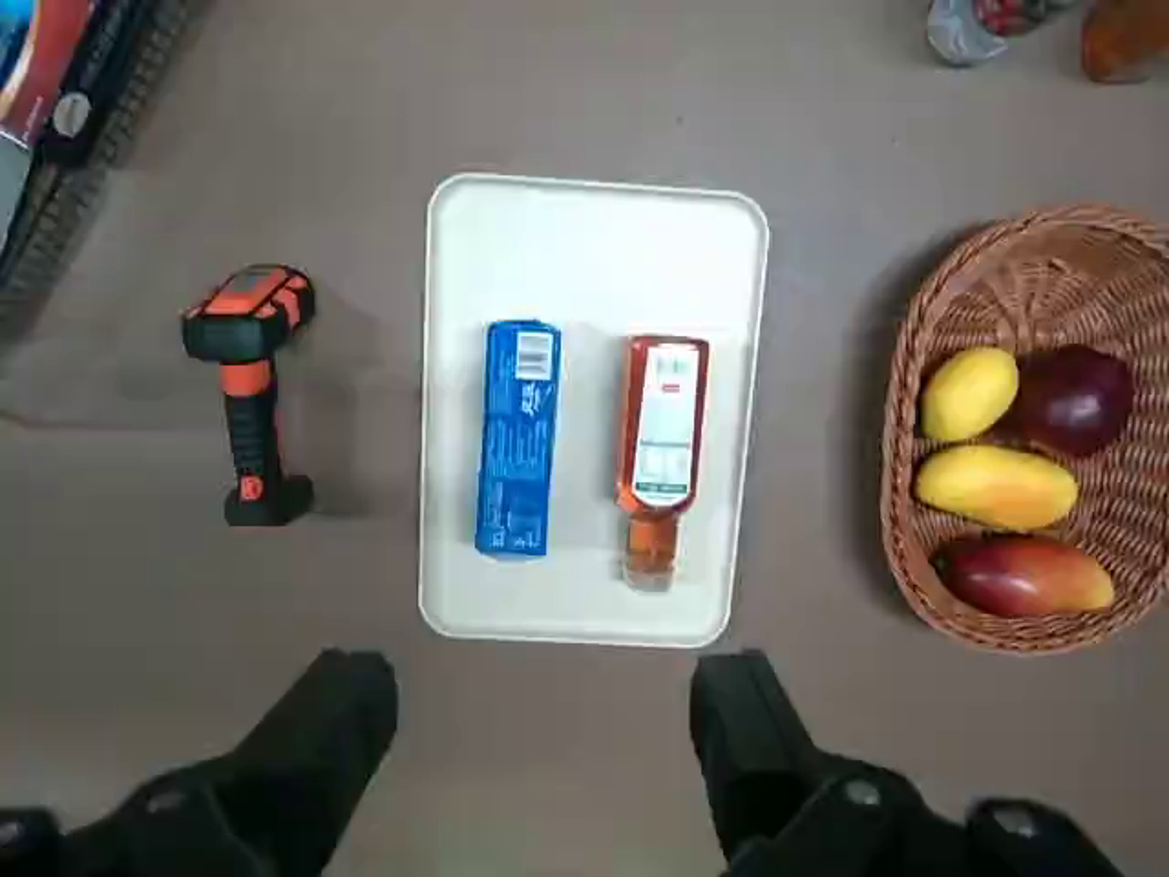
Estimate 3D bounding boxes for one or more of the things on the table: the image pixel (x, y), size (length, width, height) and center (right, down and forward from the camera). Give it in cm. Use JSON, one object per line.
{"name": "orange black power tool", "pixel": [242, 326], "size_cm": [18.5, 6.4, 9.1], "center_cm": [-23.8, -3.4, 52.6]}

